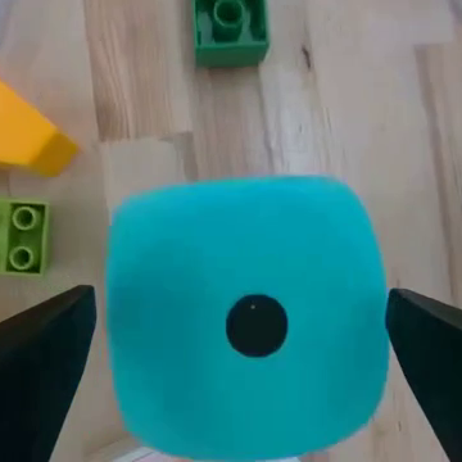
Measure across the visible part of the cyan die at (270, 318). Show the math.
True size ~ 7.1 cm
Edges: (108, 323), (383, 315)
Size in pixels = sqrt((383 - 108)**2 + (323 - 315)**2) = 275 px
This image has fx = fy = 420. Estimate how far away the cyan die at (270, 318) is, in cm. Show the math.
Depth = focal length * true size / size in pixels = 420 * 7.1 / 275 = 10.8 cm
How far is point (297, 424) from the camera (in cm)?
10.7
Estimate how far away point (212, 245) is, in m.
0.104
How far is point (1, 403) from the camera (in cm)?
6.7
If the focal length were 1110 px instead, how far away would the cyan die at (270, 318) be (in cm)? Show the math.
Depth = focal length * true size / size in pixels = 1110 * 7.1 / 275 = 28.7 cm
